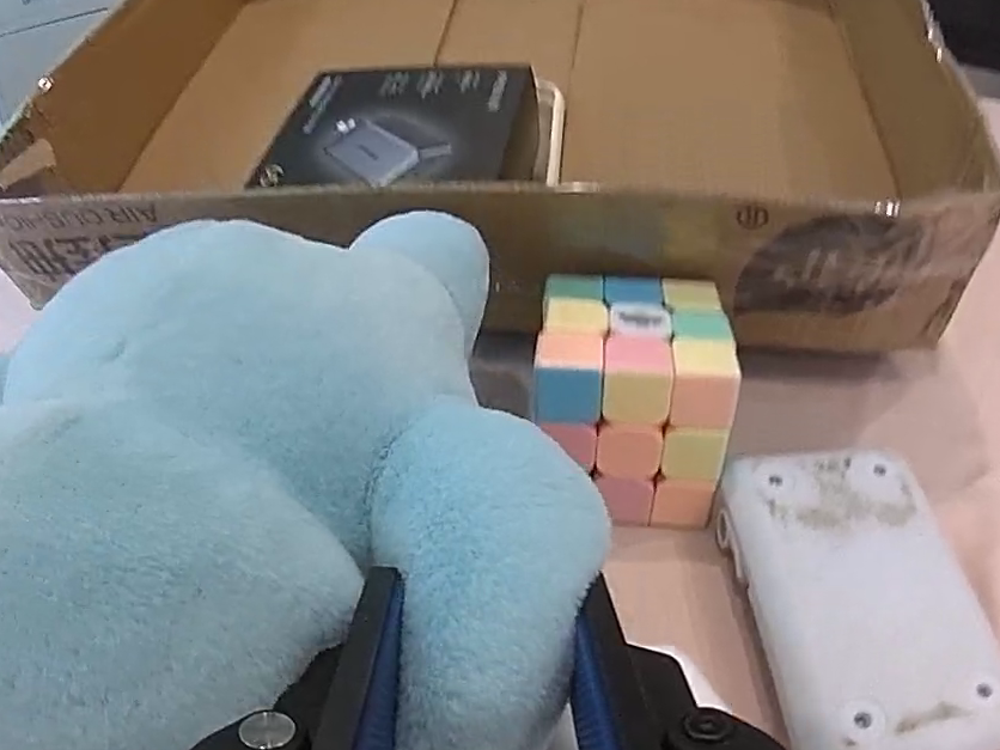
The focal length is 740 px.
- Is the pastel puzzle cube at (639, 378) narrow enough for the jaws at an opening of 3.4 centimeters? Format: JSON
- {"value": false}
- I need the shallow cardboard box at (772, 130) at the blue plush toy. Do I move it left or right in the picture? Format: JSON
- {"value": "left"}
- As seen in the frame, should the shallow cardboard box at (772, 130) be carried up or down to reach the blue plush toy? Format: JSON
- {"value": "down"}
- Where the pastel puzzle cube at (639, 378) is the reference, is the blue plush toy right or left of it in the photo? Format: JSON
- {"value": "left"}
